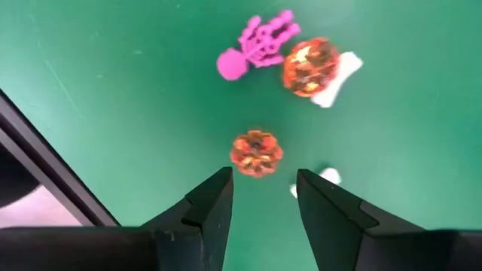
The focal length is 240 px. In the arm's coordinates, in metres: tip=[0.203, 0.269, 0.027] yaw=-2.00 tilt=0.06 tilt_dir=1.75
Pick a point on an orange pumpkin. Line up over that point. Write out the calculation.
Orange pumpkin: at (256, 153)
Going straight down, the gripper lands at: (267, 176)
Gap right in the picture ≈ -0.005 m
Gap up in the picture ≈ 0.011 m
Picture right, in the arm's axes = (cos(yaw), sin(yaw)) = (cos(-2.00), sin(-2.00)) = (-0.416, -0.909)
Picture up, in the arm's axes = (-sin(yaw), cos(yaw)) = (0.909, -0.416)
Move = gap right * picture right + gap up * picture up = -0.005 * (-0.416, -0.909) + 0.011 * (0.909, -0.416) = (0.012, 0.000) m
Target = tip + move = (0.203, 0.269) + (0.012, 0.000) = (0.215, 0.269) m
Distance to move = sqrt(0.012^2 + 0.000^2) = 0.012 m
Lined up before the move (within 0.02 m)? 0.012 < 0.02, so yes
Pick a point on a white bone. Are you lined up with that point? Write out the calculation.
White bone: at (340, 74)
Going straight down, the gripper lands at: (267, 176)
Gap right in the picture ≈ 0.028 m
Gap up in the picture ≈ 0.045 m
Picture right, in the arm's axes = (cos(yaw), sin(yaw)) = (cos(-2.00), sin(-2.00)) = (-0.416, -0.909)
Picture up, in the arm's axes = (-sin(yaw), cos(yaw)) = (0.909, -0.416)
Move = gap right * picture right + gap up * picture up = 0.028 * (-0.416, -0.909) + 0.045 * (0.909, -0.416) = (0.029, -0.044) m
Target = tip + move = (0.203, 0.269) + (0.029, -0.044) = (0.232, 0.225) m
Distance to move = sqrt(0.029^2 + (-0.044)^2) = 0.053 m
Lined up (within 0.02 m)? 0.053 >= 0.02, so no
